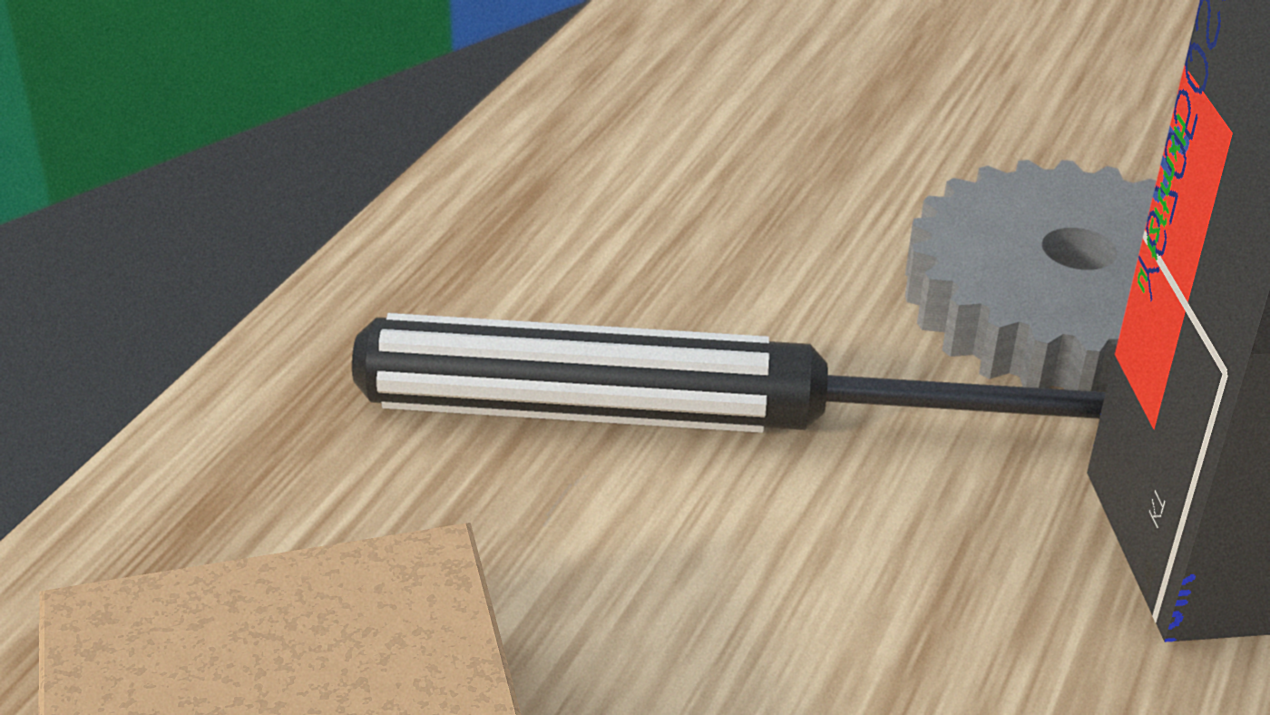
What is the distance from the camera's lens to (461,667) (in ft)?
0.74

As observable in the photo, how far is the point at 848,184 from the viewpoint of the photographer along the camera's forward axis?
36.1cm

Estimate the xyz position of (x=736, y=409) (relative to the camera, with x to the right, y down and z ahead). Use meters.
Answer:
(0.017, 0.009, 0.291)

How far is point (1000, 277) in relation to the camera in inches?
12.47

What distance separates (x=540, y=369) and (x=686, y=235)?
0.212ft

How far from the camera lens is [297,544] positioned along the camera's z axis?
0.28m

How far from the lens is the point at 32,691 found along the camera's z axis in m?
0.25

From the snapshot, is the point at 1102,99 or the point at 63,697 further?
the point at 1102,99

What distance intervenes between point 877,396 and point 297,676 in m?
0.11

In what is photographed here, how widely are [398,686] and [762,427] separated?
9.3cm

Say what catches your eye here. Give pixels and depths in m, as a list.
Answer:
- screwdriver [644,377]: 0.291 m

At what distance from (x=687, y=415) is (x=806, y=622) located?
45 mm

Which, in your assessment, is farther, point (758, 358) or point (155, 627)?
point (758, 358)

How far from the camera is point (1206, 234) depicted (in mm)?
241

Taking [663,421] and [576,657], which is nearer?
[576,657]

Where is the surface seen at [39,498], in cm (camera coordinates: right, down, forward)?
(-9.5, 2.3, 28.4)

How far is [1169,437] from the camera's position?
10.12 inches

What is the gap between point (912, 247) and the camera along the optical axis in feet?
1.06
